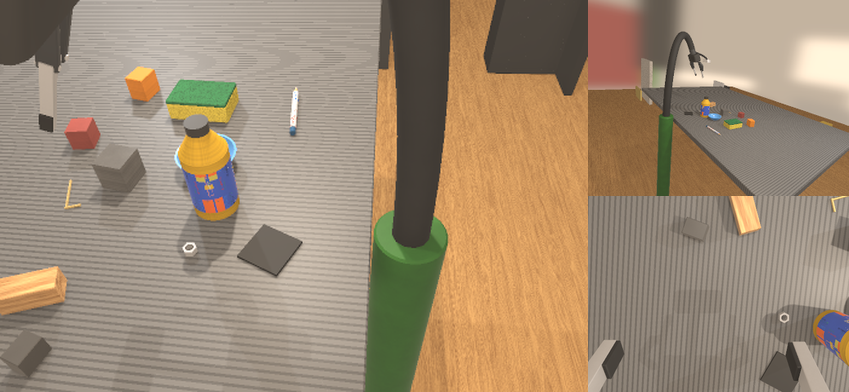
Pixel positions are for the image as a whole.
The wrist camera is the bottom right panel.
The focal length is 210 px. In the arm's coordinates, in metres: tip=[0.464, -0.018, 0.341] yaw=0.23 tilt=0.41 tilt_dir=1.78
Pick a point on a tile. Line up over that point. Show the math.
Tile: pixel (779, 374)
Where the gripper would land: (716, 287)
Offset right in the image ≈ 0.114 m
Offset up in the image ≈ -0.154 m
Image right, in the arm's axes = (cos(yaw), sin(yaw)) = (cos(0.23), sin(0.23)) = (0.974, 0.228)
Image up, in the arm's axes = (-sin(yaw), cos(yaw)) = (-0.228, 0.974)
Move = offset right * image right + offset up * image up = 0.114 * (0.974, 0.228) + (-0.154) * (-0.228, 0.974) = (0.146, -0.124) m
Goal = tip + move = (0.464, -0.018) + (0.146, -0.124) = (0.610, -0.142) m
Distance to move = sqrt(0.146^2 + (-0.124)^2) = 0.192 m
Lined up to begin with (within 0.02 m)? 0.192 >= 0.02, so no
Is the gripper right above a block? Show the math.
Block: pixel (695, 229)
Where the gripper would land: (716, 287)
Offset right in the image ≈ -0.031 m
Offset up in the image ≈ 0.095 m
Image right, in the arm's axes = (cos(yaw), sin(yaw)) = (cos(0.23), sin(0.23)) = (0.974, 0.228)
Image up, in the arm's axes = (-sin(yaw), cos(yaw)) = (-0.228, 0.974)
Move = offset right * image right + offset up * image up = -0.031 * (0.974, 0.228) + 0.095 * (-0.228, 0.974) = (-0.052, 0.085) m
Goal = tip + move = (0.464, -0.018) + (-0.052, 0.085) = (0.412, 0.067) m
Distance to move = sqrt((-0.052)^2 + 0.085^2) = 0.100 m
Lined up (within 0.02 m)? 0.100 >= 0.02, so no
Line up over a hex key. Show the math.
Hex key: pixel (845, 196)
Where the gripper would land: (716, 287)
Offset right in the image ≈ 0.213 m
Offset up in the image ≈ 0.155 m
Image right, in the arm's axes = (cos(yaw), sin(yaw)) = (cos(0.23), sin(0.23)) = (0.974, 0.228)
Image up, in the arm's axes = (-sin(yaw), cos(yaw)) = (-0.228, 0.974)
Move = offset right * image right + offset up * image up = 0.213 * (0.974, 0.228) + 0.155 * (-0.228, 0.974) = (0.172, 0.200) m
Goal = tip + move = (0.464, -0.018) + (0.172, 0.200) = (0.636, 0.182) m
Distance to move = sqrt(0.172^2 + 0.200^2) = 0.264 m
Lined up to begin with (within 0.02 m)? 0.264 >= 0.02, so no
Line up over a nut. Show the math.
Nut: pixel (785, 319)
Where the gripper would land: (716, 287)
Offset right in the image ≈ 0.121 m
Offset up in the image ≈ -0.053 m
Image right, in the arm's axes = (cos(yaw), sin(yaw)) = (cos(0.23), sin(0.23)) = (0.974, 0.228)
Image up, in the arm's axes = (-sin(yaw), cos(yaw)) = (-0.228, 0.974)
Move = offset right * image right + offset up * image up = 0.121 * (0.974, 0.228) + (-0.053) * (-0.228, 0.974) = (0.130, -0.024) m
Goal = tip + move = (0.464, -0.018) + (0.130, -0.024) = (0.594, -0.042) m
Distance to move = sqrt(0.130^2 + (-0.024)^2) = 0.132 m
Lined up to begin with (within 0.02 m)? 0.132 >= 0.02, so no
